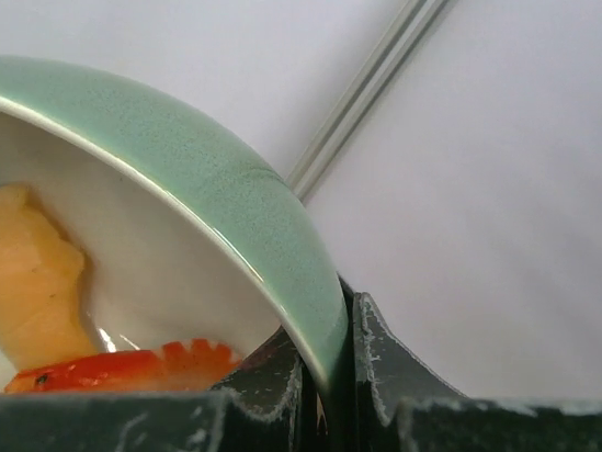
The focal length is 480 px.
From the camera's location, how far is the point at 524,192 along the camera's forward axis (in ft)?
1.430

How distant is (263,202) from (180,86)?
0.398m

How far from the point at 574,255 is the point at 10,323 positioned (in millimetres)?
415

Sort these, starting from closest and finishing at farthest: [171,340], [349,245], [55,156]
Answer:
[55,156]
[171,340]
[349,245]

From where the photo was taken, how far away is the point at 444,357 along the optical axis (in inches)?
19.82

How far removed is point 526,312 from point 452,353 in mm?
98

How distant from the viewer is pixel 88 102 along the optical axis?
0.300ft

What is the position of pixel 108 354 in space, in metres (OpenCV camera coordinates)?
(-0.069, 0.047, 0.178)

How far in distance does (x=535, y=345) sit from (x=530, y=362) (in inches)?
0.73

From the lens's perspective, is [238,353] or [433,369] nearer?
[238,353]

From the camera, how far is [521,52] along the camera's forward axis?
17.15 inches

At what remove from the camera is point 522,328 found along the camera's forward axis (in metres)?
0.439

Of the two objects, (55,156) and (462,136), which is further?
(462,136)

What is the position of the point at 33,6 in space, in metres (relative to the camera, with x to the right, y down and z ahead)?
(-0.189, -0.157, 0.361)

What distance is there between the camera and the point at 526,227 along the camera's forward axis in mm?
434

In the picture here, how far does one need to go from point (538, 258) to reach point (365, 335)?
0.386 metres

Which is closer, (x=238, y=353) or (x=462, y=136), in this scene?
(x=238, y=353)

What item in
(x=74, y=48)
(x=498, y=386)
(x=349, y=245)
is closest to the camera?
(x=74, y=48)

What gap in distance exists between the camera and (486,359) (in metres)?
0.468

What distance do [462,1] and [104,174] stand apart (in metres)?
0.454

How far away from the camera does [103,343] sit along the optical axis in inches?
7.41

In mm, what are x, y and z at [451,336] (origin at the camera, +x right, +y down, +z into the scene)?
(163, 120, 498)

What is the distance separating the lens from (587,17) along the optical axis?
393 mm
